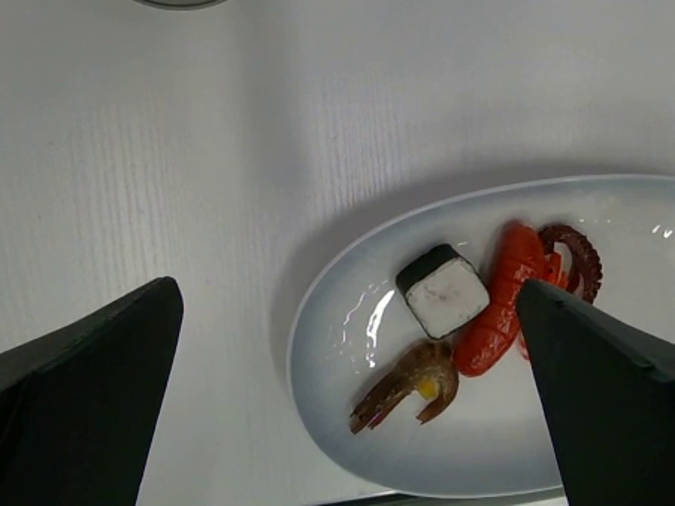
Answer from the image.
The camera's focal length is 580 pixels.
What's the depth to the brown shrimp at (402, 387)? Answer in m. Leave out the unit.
0.342

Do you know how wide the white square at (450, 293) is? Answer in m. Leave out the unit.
0.042

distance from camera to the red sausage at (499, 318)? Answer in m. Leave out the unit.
0.334

